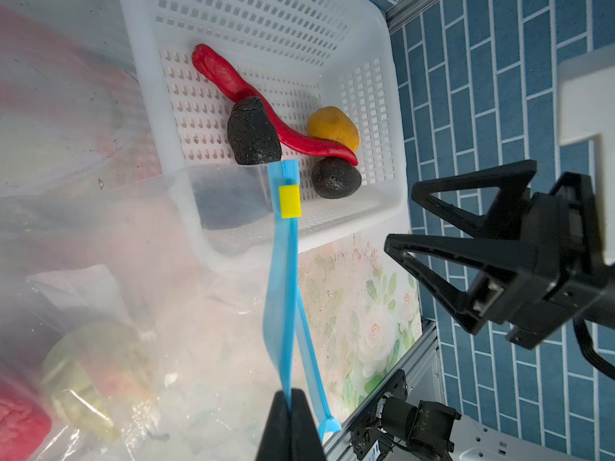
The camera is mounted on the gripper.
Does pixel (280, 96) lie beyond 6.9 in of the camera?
yes
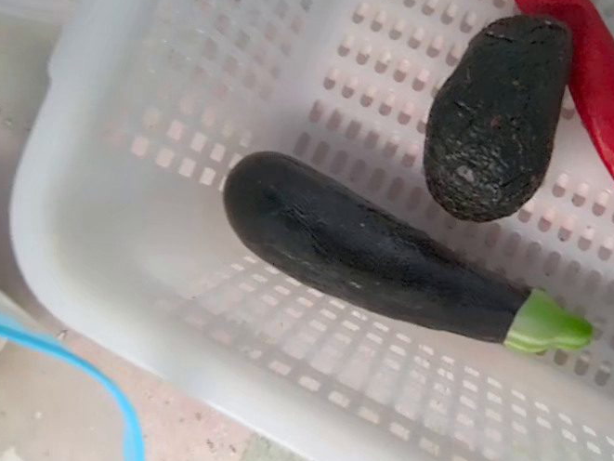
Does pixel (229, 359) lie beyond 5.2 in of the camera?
yes
